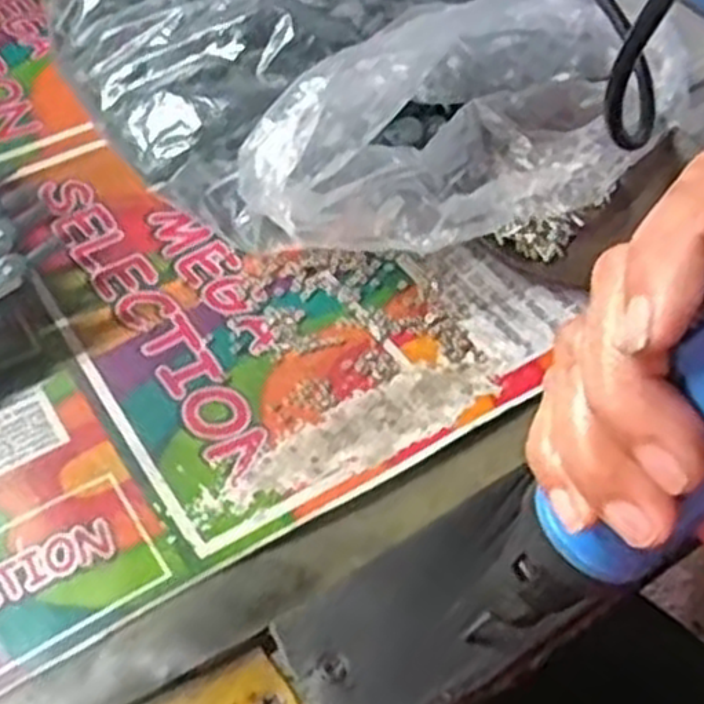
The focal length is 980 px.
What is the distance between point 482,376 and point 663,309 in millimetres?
192

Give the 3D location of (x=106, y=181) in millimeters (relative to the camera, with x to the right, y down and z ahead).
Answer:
(-113, -78, 442)

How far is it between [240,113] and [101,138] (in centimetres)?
7.2

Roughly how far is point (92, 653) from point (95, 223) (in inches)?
7.64

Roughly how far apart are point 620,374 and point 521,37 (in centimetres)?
30.7

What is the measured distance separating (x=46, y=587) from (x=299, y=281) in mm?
158

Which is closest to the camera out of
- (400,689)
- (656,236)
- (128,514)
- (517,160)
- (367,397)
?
(656,236)

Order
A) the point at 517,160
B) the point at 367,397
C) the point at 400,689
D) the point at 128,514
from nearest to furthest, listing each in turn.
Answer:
the point at 400,689 < the point at 128,514 < the point at 367,397 < the point at 517,160

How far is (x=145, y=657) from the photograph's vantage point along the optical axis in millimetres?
307

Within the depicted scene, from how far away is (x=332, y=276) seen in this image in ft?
1.350

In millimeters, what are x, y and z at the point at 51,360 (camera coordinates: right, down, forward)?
(-117, 3, 379)

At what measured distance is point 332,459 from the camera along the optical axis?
357 mm

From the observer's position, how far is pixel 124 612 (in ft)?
1.033

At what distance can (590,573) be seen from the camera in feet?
0.803

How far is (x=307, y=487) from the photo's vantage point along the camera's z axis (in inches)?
13.69

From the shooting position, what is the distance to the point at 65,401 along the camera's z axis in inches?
14.51

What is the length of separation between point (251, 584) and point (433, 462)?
0.080 m

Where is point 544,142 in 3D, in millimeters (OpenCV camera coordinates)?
(87, -95, 438)

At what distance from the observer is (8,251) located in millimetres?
369

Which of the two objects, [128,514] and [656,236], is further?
[128,514]

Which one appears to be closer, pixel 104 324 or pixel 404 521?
pixel 404 521

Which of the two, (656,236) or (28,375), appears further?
(28,375)

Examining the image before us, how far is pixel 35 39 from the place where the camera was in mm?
508
